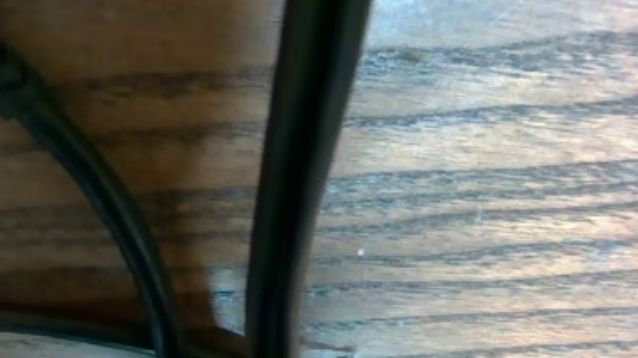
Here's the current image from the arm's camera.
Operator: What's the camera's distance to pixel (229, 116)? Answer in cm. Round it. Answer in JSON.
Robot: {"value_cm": 8}
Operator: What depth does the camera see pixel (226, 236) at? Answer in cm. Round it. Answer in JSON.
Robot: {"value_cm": 8}
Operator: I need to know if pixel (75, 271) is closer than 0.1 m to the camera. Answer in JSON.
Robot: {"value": true}
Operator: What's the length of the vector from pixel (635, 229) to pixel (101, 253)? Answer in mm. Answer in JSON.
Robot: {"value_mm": 86}
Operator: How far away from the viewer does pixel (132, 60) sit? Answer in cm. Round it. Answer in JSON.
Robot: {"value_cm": 7}
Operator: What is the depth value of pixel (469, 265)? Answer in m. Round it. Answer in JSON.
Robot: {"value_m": 0.09}
